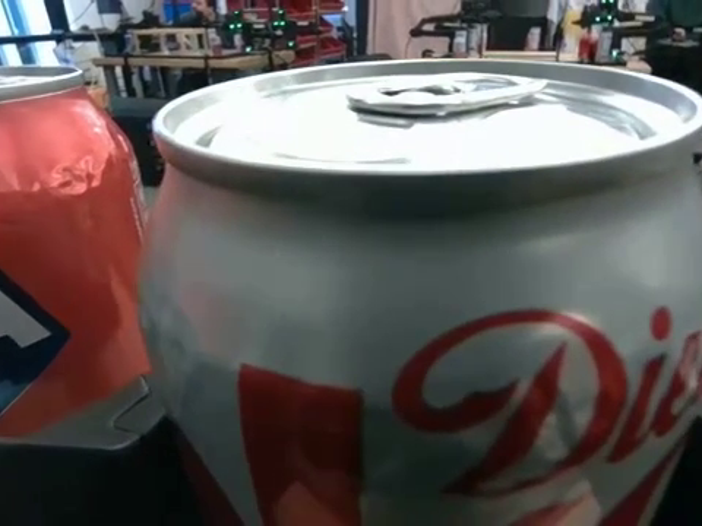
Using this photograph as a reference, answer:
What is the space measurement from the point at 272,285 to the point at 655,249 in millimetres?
41

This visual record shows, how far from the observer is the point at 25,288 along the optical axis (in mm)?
83

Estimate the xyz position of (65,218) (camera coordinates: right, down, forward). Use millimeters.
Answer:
(-51, -8, 86)

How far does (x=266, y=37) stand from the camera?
10.975 feet

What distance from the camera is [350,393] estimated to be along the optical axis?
0.047 meters

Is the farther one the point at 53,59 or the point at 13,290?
the point at 53,59

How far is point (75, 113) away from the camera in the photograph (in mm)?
93

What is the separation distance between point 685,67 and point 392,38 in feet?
6.719

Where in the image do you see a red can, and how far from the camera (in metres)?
[3, 249], 0.079 metres

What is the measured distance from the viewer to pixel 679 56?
2662mm

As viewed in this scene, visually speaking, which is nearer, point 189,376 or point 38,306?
point 189,376

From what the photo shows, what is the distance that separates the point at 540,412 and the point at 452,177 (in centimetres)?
2.5

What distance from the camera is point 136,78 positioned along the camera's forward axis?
3.332m

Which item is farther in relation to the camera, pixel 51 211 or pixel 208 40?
pixel 208 40

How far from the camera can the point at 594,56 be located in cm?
249.0

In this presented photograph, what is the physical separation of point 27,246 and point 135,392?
0.034 meters

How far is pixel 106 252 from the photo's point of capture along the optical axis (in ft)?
0.308

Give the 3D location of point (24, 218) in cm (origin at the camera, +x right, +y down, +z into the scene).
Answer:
(-5.5, -0.7, 8.1)
